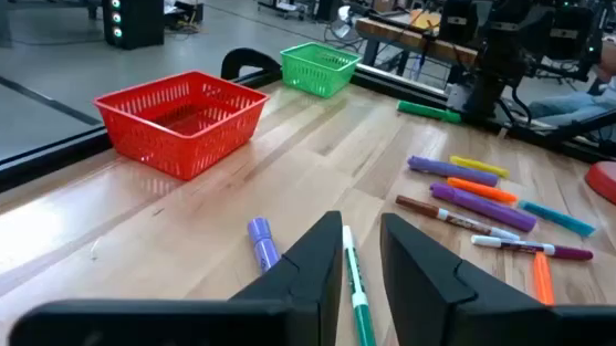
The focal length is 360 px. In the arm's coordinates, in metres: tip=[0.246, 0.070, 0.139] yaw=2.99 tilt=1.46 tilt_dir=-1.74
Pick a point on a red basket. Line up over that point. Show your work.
Red basket: at (181, 119)
Going straight down, the gripper lands: below the image
Gap right in the image ≈ -0.183 m
Gap up in the image ≈ 0.337 m
Image right, in the arm's axes = (cos(yaw), sin(yaw)) = (cos(2.99), sin(2.99)) = (-0.989, 0.151)
Image up, in the arm's axes = (-sin(yaw), cos(yaw)) = (-0.151, -0.989)
Move = gap right × image right + gap up × image up = -0.183 × (-0.989, 0.151) + 0.337 × (-0.151, -0.989) = (0.130, -0.361) m
New position = tip + move = (0.246, 0.070) + (0.130, -0.361) = (0.376, -0.291) m
Distance to move = √(0.130² + (-0.361)²) = 0.384 m
Lined up before the move (within 0.02 m)? 0.384 ≥ 0.02, so no
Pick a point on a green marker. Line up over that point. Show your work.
Green marker: at (363, 320)
Going straight down, the gripper lands: below the image
Gap right in the image ≈ 0.038 m
Gap up in the image ≈ 0.084 m
Image right, in the arm's axes = (cos(yaw), sin(yaw)) = (cos(2.99), sin(2.99)) = (-0.989, 0.151)
Image up, in the arm's axes = (-sin(yaw), cos(yaw)) = (-0.151, -0.989)
Move = gap right × image right + gap up × image up = 0.038 × (-0.989, 0.151) + 0.084 × (-0.151, -0.989) = (-0.050, -0.077) m
New position = tip + move = (0.246, 0.070) + (-0.050, -0.077) = (0.196, -0.007) m
Distance to move = √((-0.050)² + (-0.077)²) = 0.092 m
Lined up before the move (within 0.02 m)? 0.092 ≥ 0.02, so no
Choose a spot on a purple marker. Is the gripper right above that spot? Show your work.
Purple marker: at (461, 198)
Going straight down, the gripper lands: below the image
Gap right in the image ≈ 0.165 m
Gap up in the image ≈ 0.270 m
Image right, in the arm's axes = (cos(yaw), sin(yaw)) = (cos(2.99), sin(2.99)) = (-0.989, 0.151)
Image up, in the arm's axes = (-sin(yaw), cos(yaw)) = (-0.151, -0.989)
Move = gap right × image right + gap up × image up = 0.165 × (-0.989, 0.151) + 0.270 × (-0.151, -0.989) = (-0.204, -0.242) m
New position = tip + move = (0.246, 0.070) + (-0.204, -0.242) = (0.042, -0.172) m
Distance to move = √((-0.204)² + (-0.242)²) = 0.317 m
Lined up (within 0.02 m)? 0.317 ≥ 0.02, so no
